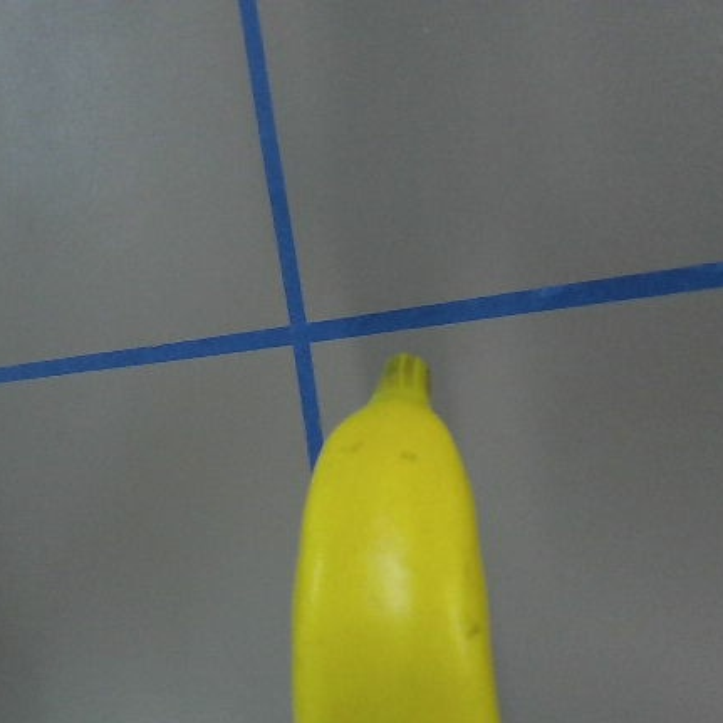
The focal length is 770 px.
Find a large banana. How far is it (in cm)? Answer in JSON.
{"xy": [398, 720], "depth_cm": 12.7}
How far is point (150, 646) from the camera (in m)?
0.468
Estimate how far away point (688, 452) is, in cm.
31.7
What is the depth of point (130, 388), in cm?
44.9
